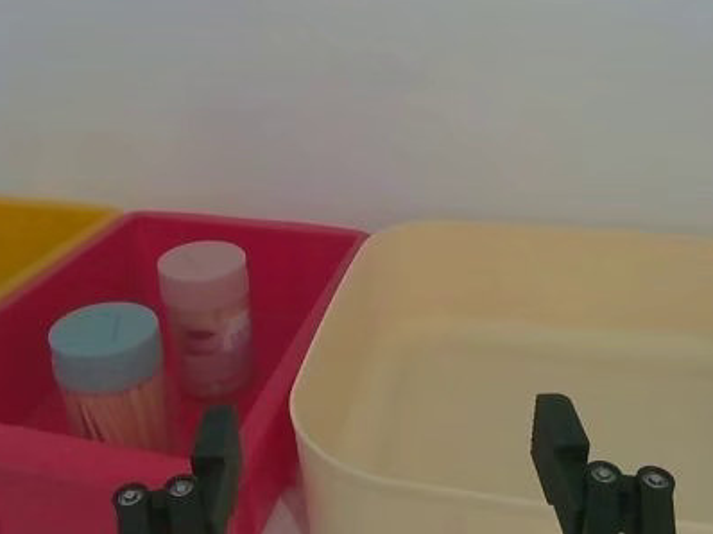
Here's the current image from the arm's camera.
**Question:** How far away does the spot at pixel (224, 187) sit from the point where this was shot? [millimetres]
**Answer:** ~529 mm

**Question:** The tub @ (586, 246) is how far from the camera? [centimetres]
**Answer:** ~42.8 cm

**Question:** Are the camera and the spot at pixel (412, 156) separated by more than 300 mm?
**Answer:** yep

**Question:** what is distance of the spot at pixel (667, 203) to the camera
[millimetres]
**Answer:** ~443 mm

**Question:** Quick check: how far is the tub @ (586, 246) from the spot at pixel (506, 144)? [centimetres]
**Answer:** ~8.4 cm

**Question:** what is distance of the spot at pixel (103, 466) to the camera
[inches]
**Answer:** ~10.3 in

